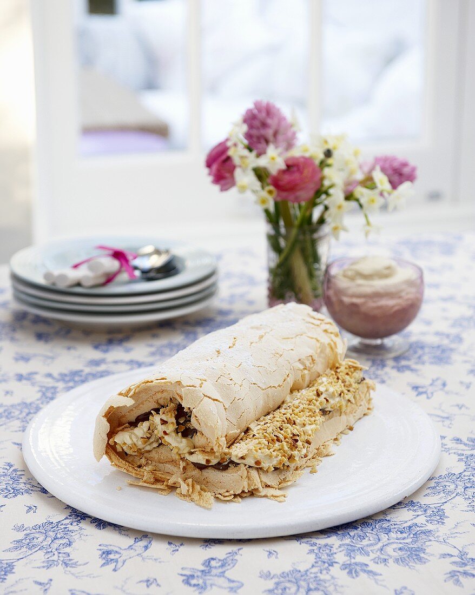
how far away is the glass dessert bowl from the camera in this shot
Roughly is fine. 1.4 m.
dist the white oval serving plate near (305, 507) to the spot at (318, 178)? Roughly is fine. 0.5 m.
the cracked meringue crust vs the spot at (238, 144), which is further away The spot at (238, 144).
